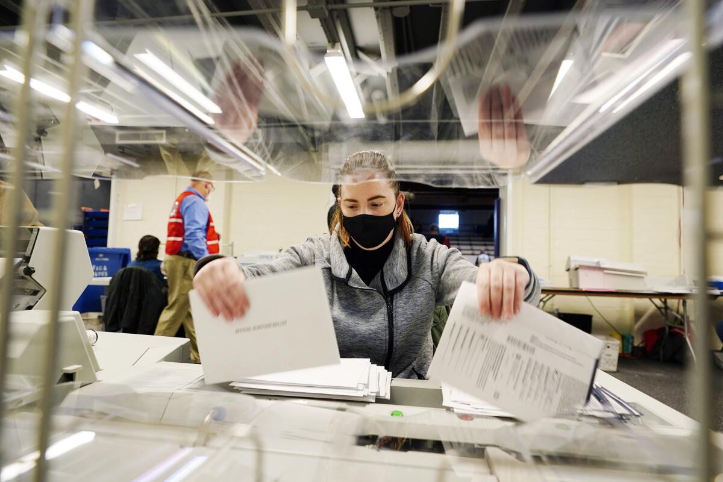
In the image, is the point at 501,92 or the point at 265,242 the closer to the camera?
the point at 501,92

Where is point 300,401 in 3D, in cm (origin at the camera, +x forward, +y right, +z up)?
(60, -11, -28)

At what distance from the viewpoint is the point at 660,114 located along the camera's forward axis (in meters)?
0.66

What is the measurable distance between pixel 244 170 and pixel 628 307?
4274 mm

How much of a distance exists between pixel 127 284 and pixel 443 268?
1.98m

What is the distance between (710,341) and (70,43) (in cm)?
63

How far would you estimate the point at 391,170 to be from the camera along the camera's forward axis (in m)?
0.62

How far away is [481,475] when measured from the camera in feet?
1.28

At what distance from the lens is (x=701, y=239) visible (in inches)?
10.2

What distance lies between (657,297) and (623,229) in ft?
3.18

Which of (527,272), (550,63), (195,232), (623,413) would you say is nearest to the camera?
(527,272)

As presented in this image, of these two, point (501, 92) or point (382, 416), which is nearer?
point (382, 416)

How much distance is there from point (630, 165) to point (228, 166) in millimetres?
930

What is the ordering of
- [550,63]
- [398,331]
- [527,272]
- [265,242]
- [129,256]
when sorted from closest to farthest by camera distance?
[527,272] < [550,63] < [398,331] < [129,256] < [265,242]

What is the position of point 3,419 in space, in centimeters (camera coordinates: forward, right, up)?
(33, -35, -17)

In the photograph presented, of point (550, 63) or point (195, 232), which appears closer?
point (550, 63)

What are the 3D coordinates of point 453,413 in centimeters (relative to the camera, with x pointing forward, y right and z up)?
(57, 15, -29)

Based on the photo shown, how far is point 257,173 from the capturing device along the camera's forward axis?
0.78m

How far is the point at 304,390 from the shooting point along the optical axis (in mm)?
637

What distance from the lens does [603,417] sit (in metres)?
0.54

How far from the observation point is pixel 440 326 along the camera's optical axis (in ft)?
3.57

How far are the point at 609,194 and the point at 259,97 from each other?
2261 millimetres

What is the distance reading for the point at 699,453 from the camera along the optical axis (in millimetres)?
250
